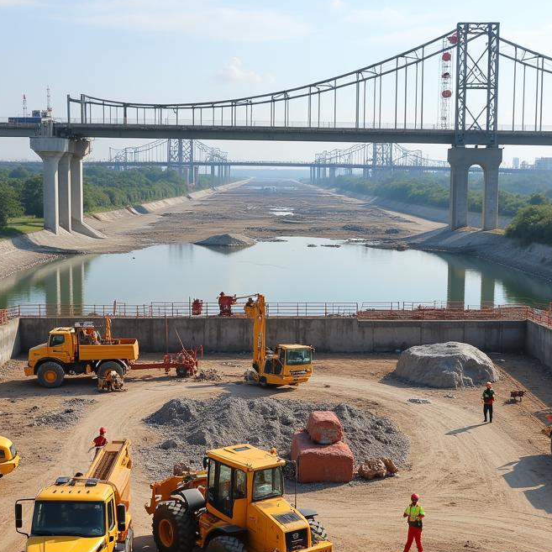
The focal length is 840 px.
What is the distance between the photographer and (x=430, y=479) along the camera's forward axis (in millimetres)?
18039

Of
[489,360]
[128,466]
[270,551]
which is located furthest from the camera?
[489,360]

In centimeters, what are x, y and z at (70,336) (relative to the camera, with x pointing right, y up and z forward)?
(-650, -192, 2661)

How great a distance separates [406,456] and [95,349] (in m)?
11.5

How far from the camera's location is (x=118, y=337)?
32.1 m

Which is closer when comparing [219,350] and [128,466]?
[128,466]

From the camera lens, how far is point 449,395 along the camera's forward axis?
2551 cm

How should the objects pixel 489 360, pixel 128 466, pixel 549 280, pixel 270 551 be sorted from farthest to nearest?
pixel 549 280 > pixel 489 360 > pixel 128 466 > pixel 270 551

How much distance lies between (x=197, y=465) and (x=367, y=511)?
4.31 m

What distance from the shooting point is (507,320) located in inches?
1325

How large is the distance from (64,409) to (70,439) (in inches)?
114

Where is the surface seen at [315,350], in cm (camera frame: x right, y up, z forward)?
(155, -293, 3277)

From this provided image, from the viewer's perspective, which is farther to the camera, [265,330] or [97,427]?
[265,330]

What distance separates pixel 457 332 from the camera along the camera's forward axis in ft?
109

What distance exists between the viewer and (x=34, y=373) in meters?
26.4

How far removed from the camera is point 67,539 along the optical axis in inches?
449

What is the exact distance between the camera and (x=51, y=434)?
69.5 feet

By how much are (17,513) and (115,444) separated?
3958mm

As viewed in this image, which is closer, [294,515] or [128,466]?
[294,515]

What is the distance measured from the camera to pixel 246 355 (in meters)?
31.9

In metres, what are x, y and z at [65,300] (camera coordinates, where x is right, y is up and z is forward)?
(-13.55, -1.59, 54.43)

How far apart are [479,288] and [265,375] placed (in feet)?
134

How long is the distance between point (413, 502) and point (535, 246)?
65.9 m
